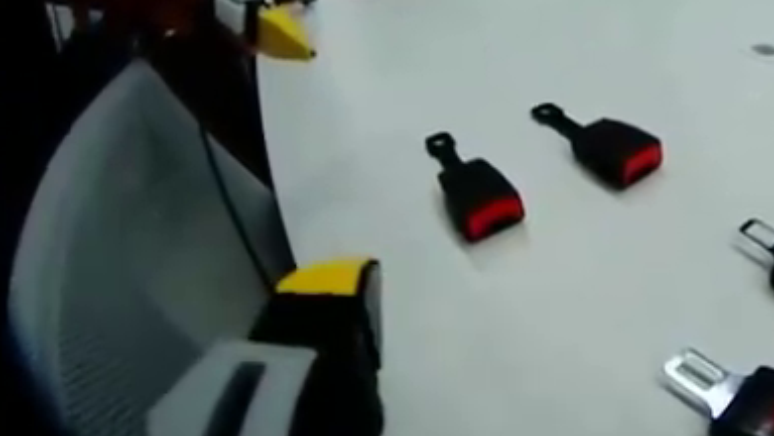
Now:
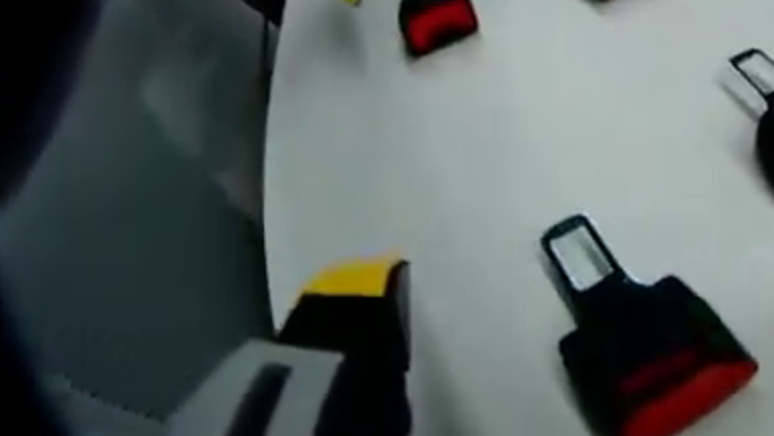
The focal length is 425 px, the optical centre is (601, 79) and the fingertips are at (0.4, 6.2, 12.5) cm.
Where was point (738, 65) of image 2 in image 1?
[745, 232]
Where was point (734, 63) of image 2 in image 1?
[742, 231]
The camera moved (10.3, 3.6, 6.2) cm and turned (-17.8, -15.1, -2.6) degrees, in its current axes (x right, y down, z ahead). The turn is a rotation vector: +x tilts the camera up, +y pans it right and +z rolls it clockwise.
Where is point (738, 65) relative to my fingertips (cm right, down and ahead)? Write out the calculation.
Same point in image 1: (745, 232)
Lens distortion: too large to triangulate
Estimated depth ≈ 19.7 cm
Right of the camera ≈ 6.6 cm
Down from the camera ≈ -0.6 cm
From the fingertips = (right, down, depth) − fingertips = (6.6, -0.6, 19.7) − (0.4, 6.2, 12.5) = (6.2, -6.8, 7.2) cm
Would the fingertips close on that exact spot? no
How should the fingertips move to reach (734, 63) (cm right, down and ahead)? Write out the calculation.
Same point in image 1: (742, 231)
Lens distortion: too large to triangulate
Estimated depth ≈ 19.7 cm
Right of the camera ≈ 6.4 cm
Down from the camera ≈ -0.7 cm
From the fingertips = (right, down, depth) − fingertips = (6.4, -0.7, 19.7) − (0.4, 6.2, 12.5) = (6.0, -6.9, 7.2) cm
Would the fingertips close on that exact spot? no
